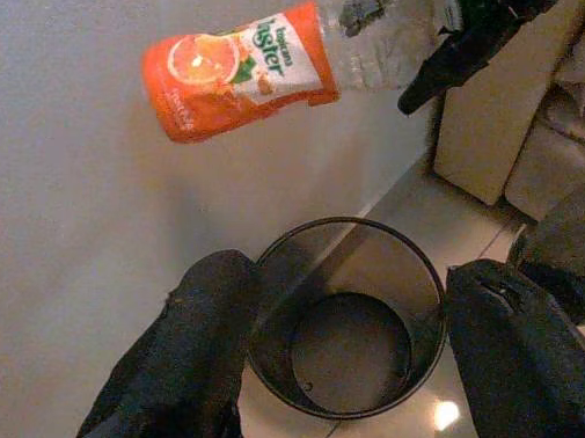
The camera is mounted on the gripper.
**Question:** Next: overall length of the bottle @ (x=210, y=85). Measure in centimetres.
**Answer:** 16.2 cm, roughly.

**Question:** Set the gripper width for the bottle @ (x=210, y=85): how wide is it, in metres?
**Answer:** About 0.053 m, judging by the image.

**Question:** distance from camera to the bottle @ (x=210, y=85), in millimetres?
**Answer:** Somewhere near 261 mm.

